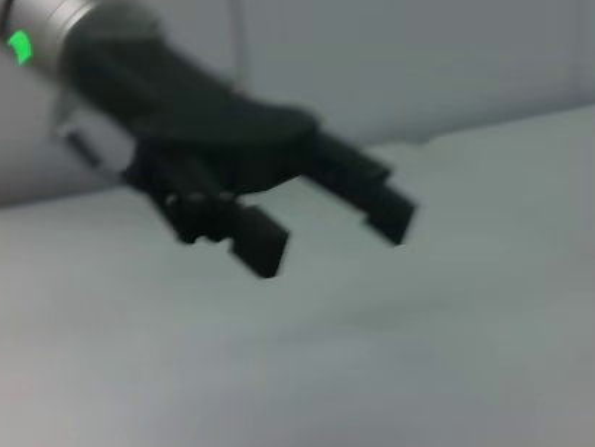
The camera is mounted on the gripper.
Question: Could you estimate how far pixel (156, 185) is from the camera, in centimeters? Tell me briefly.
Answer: 39.3 centimetres, roughly.

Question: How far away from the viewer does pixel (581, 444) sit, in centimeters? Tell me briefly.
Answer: Roughly 49.6 centimetres.

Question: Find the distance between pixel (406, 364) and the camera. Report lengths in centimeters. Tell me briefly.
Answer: Somewhere near 57.6 centimetres.

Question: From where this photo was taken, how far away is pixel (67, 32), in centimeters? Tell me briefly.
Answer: I'd say 42.0 centimetres.

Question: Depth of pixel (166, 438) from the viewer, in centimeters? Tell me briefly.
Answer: About 52.5 centimetres.

